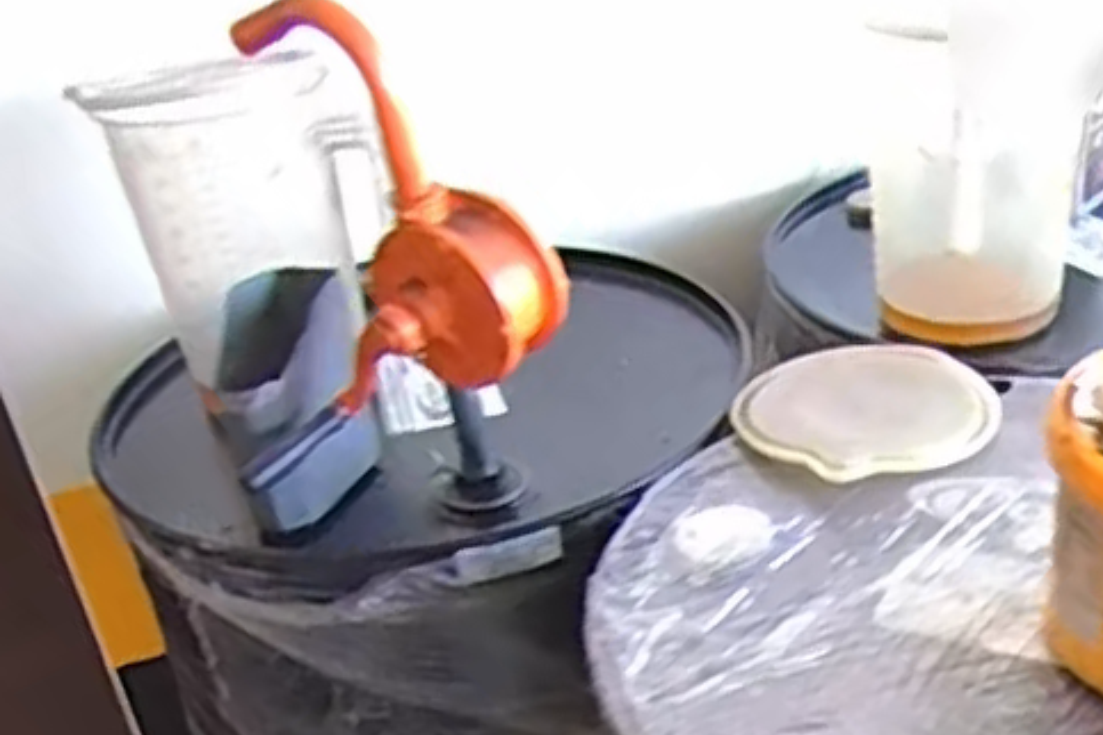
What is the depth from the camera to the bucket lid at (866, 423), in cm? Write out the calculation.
Edges: (733, 432), (995, 392)
Physical size parallel to the image plane ≈ 20.3 cm
Apparent size = √((995 − 733)² + (432 − 392)²) = 265 px
Focal length ≈ 1310 px
Depth = focal length × physical size / apparent size = 1310 × 20.3 / 265 = 100.4 cm
